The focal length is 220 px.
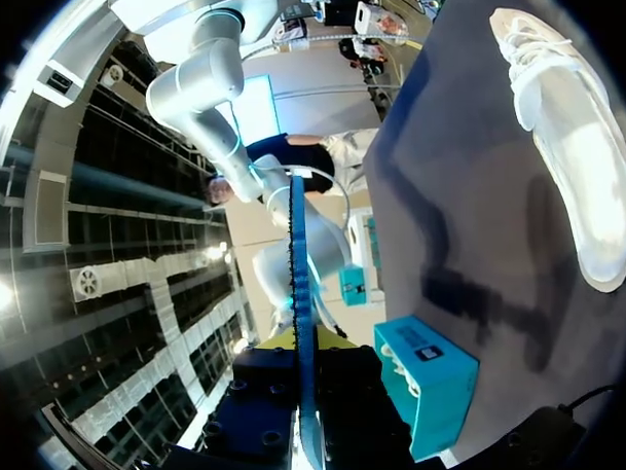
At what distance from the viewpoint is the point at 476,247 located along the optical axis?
311 millimetres

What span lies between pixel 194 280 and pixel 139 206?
9.302ft

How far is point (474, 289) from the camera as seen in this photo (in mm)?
320

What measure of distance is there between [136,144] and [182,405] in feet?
22.934

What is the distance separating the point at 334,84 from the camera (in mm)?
2071

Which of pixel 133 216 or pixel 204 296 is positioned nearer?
pixel 133 216

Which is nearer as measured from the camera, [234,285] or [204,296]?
[204,296]

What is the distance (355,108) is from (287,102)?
755 mm

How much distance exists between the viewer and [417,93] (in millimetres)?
378

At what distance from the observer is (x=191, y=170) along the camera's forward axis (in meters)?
6.126

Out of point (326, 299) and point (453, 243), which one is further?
point (326, 299)

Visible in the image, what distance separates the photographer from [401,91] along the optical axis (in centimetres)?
44.2

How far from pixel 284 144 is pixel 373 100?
1648 millimetres

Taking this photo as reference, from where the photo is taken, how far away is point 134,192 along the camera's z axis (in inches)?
146.50

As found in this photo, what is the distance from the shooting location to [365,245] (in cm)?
165.3

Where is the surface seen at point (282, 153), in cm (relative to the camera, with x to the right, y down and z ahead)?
(-17.8, -47.6, 120.1)

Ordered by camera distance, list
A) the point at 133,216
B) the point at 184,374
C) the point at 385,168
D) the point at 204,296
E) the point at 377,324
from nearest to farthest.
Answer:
the point at 377,324
the point at 385,168
the point at 133,216
the point at 184,374
the point at 204,296

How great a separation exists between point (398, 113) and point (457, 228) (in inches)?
14.04

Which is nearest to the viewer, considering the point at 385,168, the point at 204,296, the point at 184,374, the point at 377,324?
the point at 377,324

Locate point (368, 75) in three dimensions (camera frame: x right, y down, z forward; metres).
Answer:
(0.667, -1.892, 2.009)

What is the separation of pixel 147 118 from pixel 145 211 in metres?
2.555

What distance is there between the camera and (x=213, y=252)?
7041 mm

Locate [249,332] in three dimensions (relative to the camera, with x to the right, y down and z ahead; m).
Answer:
(-2.405, 3.690, 7.396)
